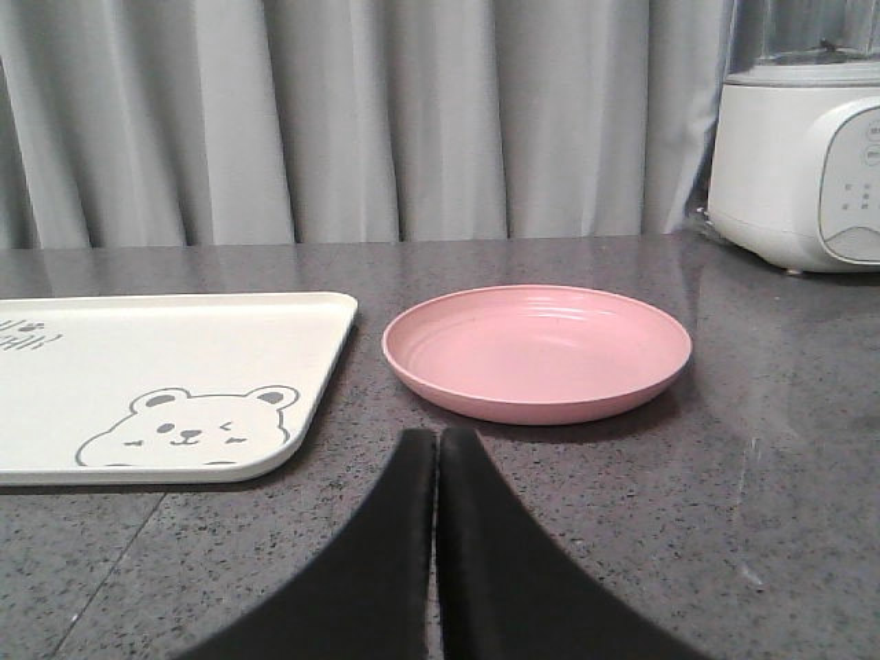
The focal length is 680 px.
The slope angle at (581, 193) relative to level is 88°.
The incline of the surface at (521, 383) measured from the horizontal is 2°.
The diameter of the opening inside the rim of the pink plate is 7.6in.
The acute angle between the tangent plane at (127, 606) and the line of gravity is 90°.
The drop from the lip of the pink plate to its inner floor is 0.9in.
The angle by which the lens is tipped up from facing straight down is 68°.
